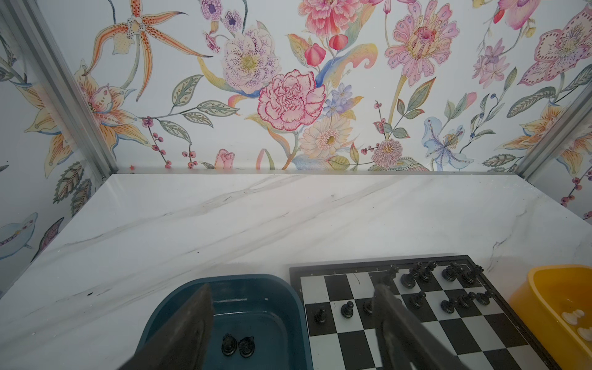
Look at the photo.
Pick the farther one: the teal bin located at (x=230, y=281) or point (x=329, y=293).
Point (x=329, y=293).
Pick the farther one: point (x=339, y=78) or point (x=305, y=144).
Point (x=305, y=144).
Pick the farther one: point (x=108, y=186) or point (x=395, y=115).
Point (x=395, y=115).
